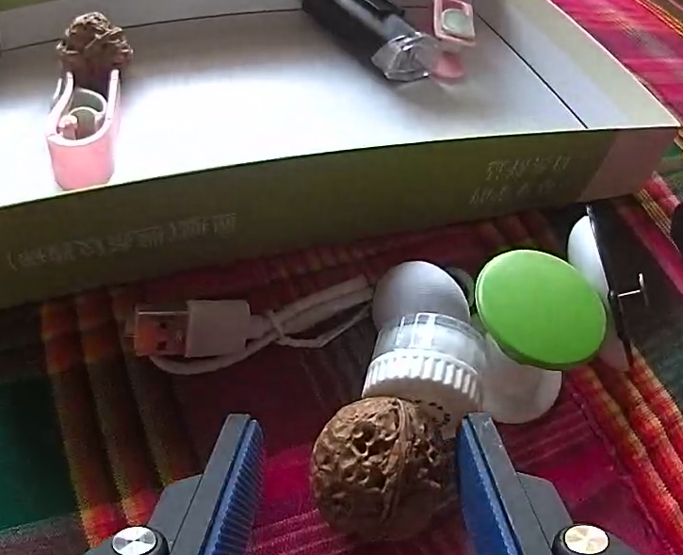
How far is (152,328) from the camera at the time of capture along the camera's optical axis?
0.123 meters

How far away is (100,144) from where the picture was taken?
15.8cm

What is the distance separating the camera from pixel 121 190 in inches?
4.76

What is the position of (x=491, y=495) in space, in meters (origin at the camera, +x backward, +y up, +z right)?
(-0.088, -0.035, 0.024)

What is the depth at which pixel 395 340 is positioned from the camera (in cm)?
12.4

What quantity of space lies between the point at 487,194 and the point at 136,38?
0.528ft

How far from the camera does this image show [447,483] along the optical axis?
0.111m

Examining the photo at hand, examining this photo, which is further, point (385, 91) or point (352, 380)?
point (385, 91)

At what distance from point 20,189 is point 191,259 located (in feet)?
0.221

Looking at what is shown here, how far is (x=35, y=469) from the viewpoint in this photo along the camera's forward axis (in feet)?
0.379

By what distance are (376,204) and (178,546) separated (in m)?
0.106

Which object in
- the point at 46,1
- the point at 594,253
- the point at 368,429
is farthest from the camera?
the point at 46,1

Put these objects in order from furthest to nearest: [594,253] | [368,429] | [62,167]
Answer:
[62,167]
[594,253]
[368,429]

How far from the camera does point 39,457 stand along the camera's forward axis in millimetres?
117

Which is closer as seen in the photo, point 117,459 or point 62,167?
point 117,459

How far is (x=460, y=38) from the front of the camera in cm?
22.0

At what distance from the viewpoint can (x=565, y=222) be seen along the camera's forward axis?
0.622 feet

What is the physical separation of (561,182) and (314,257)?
0.279 feet

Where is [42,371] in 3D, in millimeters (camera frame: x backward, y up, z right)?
(-130, -23, -75)

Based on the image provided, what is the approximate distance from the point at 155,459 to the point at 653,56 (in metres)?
0.346

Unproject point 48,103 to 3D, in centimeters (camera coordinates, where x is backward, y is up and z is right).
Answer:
(-19.0, 6.5, -10.9)

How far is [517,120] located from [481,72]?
0.034m
